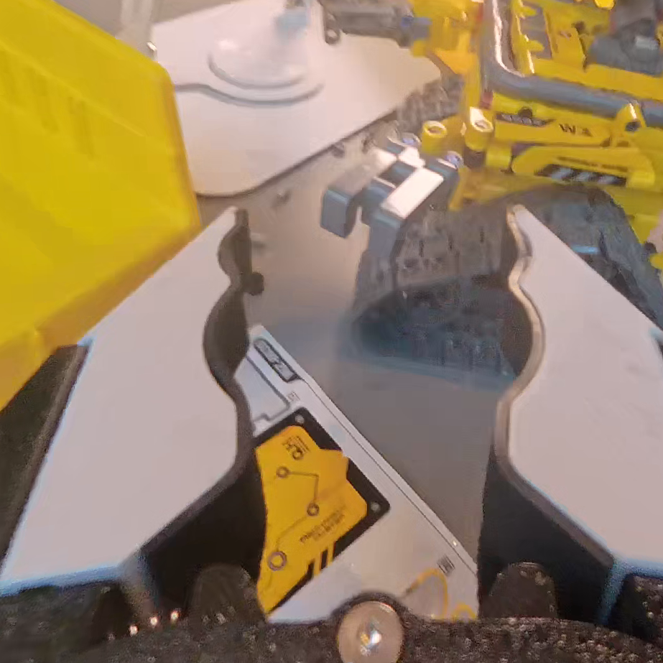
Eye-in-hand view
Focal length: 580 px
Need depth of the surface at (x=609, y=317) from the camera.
94 millimeters.
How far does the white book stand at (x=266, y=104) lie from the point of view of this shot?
345 millimeters.
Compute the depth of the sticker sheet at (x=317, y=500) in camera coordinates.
207 millimeters.
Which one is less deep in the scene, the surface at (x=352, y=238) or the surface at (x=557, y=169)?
The surface at (x=557, y=169).
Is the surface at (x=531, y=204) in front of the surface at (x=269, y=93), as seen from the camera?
Yes.
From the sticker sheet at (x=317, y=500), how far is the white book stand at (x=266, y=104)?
243 millimeters.
